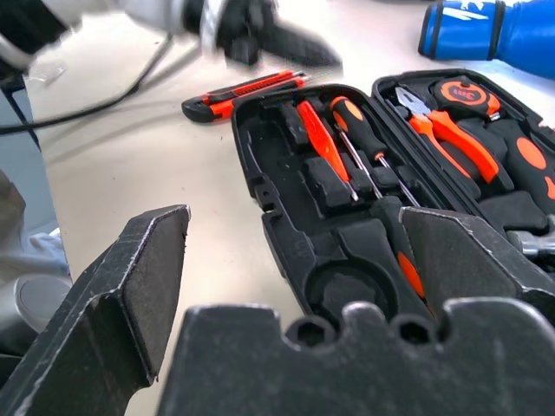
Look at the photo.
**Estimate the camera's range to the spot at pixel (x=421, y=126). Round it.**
0.31 m

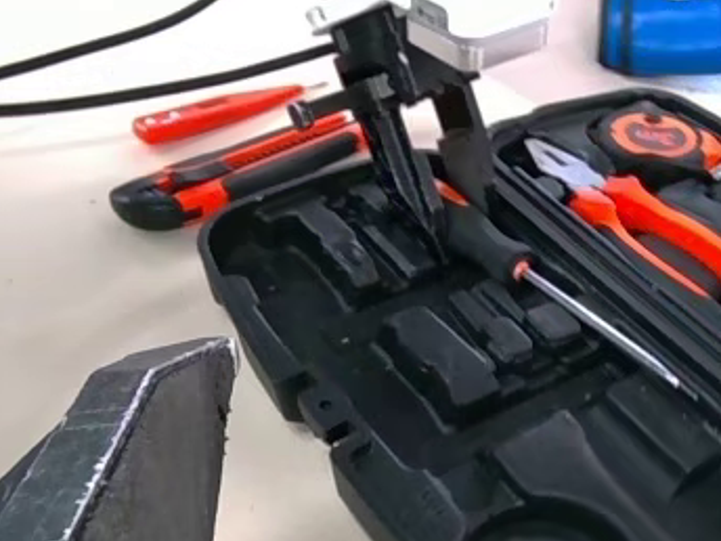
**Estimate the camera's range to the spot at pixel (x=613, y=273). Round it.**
0.33 m

